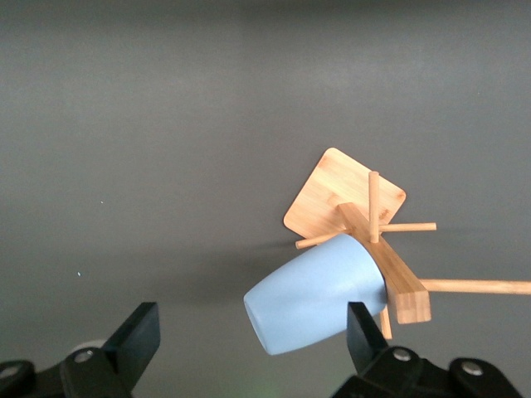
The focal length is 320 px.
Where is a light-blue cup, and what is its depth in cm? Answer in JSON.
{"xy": [295, 308], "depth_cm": 25.6}
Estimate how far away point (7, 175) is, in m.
0.601
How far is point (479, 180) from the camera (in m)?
0.543
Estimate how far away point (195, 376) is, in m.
0.643
